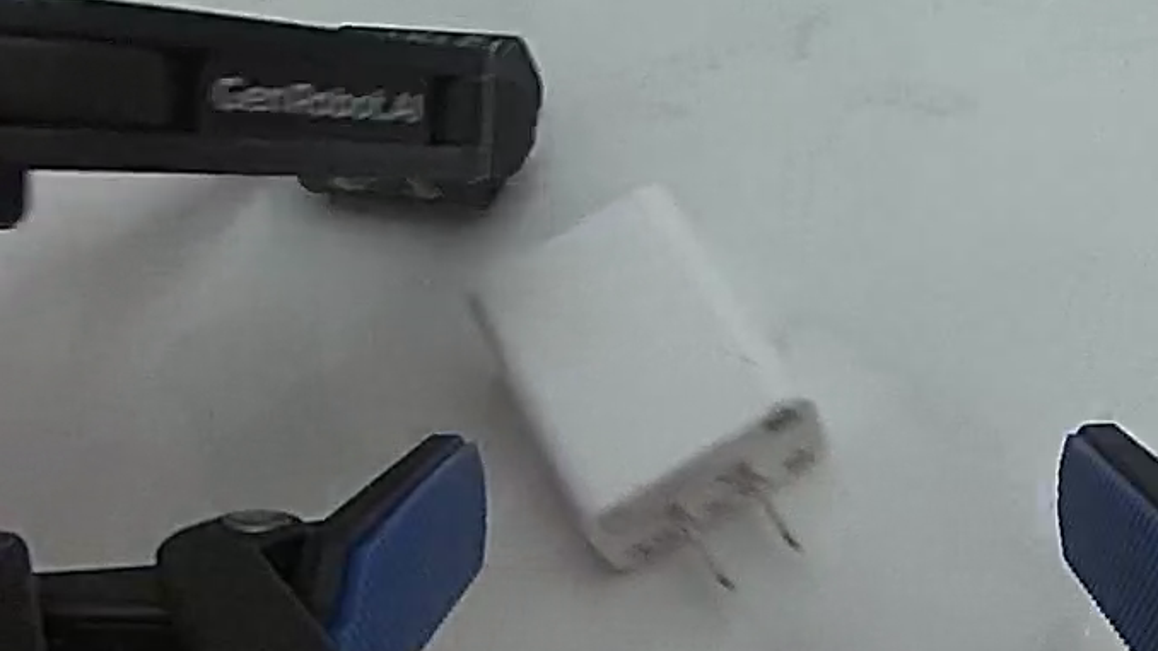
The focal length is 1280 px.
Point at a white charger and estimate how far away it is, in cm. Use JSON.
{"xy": [653, 388], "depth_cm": 20.3}
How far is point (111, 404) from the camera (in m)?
0.24
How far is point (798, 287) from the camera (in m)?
0.23
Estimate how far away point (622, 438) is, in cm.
19.9
